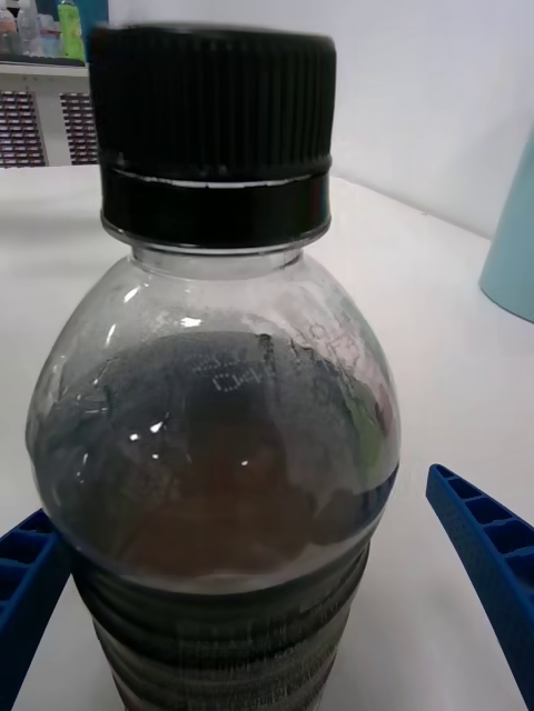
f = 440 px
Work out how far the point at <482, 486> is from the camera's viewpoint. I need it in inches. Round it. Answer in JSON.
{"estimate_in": 9}
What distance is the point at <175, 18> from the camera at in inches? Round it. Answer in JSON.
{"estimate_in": 51}
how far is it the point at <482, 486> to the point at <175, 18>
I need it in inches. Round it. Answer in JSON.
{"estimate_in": 62}
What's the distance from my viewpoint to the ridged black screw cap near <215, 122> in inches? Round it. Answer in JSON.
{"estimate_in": 3}
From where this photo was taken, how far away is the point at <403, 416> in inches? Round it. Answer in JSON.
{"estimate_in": 11}
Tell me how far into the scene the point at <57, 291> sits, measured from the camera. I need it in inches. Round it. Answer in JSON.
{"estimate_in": 15}
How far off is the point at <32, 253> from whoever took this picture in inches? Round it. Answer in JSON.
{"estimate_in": 17}
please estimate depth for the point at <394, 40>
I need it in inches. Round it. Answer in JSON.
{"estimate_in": 25}
